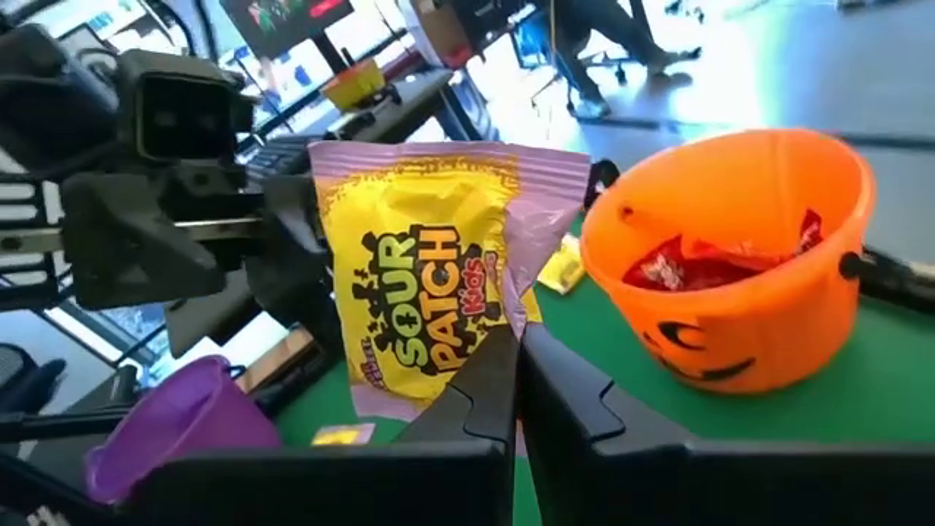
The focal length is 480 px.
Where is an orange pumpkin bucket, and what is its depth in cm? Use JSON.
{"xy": [748, 335], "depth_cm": 28.7}
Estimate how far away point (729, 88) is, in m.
2.416
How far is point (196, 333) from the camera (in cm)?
86.2
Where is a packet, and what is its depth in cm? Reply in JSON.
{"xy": [449, 214], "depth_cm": 11.4}
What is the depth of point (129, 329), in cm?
309.4
